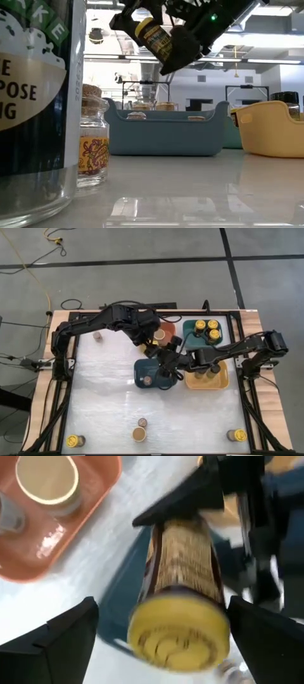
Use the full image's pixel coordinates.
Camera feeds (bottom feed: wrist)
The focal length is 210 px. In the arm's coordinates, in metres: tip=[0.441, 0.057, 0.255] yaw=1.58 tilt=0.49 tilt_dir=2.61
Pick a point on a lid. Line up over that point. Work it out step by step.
Lid: at (180, 634)
Where the gripper would land: (162, 607)
Gap right in the picture: about 0.000 m
Gap up in the picture: about -0.010 m
Picture right, in the arm's axes = (cos(yaw), sin(yaw)) = (cos(1.58), sin(1.58)) = (-0.009, 1.000)
Picture up, in the arm's axes = (-sin(yaw), cos(yaw)) = (-1.000, -0.009)
Move = gap right * picture right + gap up * picture up = 0.000 * (-0.009, 1.000) + (-0.010) * (-1.000, -0.009) = (0.010, 0.000) m
New position = tip + move = (0.441, 0.057) + (0.010, 0.000) = (0.451, 0.057) m
Length of the move = sqrt(0.010^2 + 0.000^2) = 0.010 m
Lined up before moving (within 0.02 m)? 0.010 < 0.02, so yes
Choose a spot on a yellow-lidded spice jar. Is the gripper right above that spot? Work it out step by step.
Yellow-lidded spice jar: at (183, 576)
Where the gripper would land: (162, 607)
Gap right in the picture: about 0.006 m
Gap up in the picture: about 0.016 m
Picture right, in the arm's axes = (cos(yaw), sin(yaw)) = (cos(1.58), sin(1.58)) = (-0.009, 1.000)
Picture up, in the arm's axes = (-sin(yaw), cos(yaw)) = (-1.000, -0.009)
Move = gap right * picture right + gap up * picture up = 0.006 * (-0.009, 1.000) + 0.016 * (-1.000, -0.009) = (-0.016, 0.006) m
New position = tip + move = (0.441, 0.057) + (-0.016, 0.006) = (0.425, 0.063) m
Length of the move = sqrt((-0.016)^2 + 0.006^2) = 0.017 m
Lined up (within 0.02 m)? 0.017 < 0.02, so yes
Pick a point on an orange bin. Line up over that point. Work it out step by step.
Orange bin: at (34, 560)
Where the gripper would land: (162, 607)
Gap right in the picture: about -0.117 m
Gap up in the picture: about 0.049 m
Picture right, in the arm's axes = (cos(yaw), sin(yaw)) = (cos(1.58), sin(1.58)) = (-0.009, 1.000)
Picture up, in the arm's axes = (-sin(yaw), cos(yaw)) = (-1.000, -0.009)
Move = gap right * picture right + gap up * picture up = -0.117 * (-0.009, 1.000) + 0.049 * (-1.000, -0.009) = (-0.048, -0.117) m
New position = tip + move = (0.441, 0.057) + (-0.048, -0.117) = (0.393, -0.060) m
Length of the move = sqrt((-0.048)^2 + (-0.117)^2) = 0.126 m
Lined up before moving (within 0.02 m)? 0.126 >= 0.02, so no
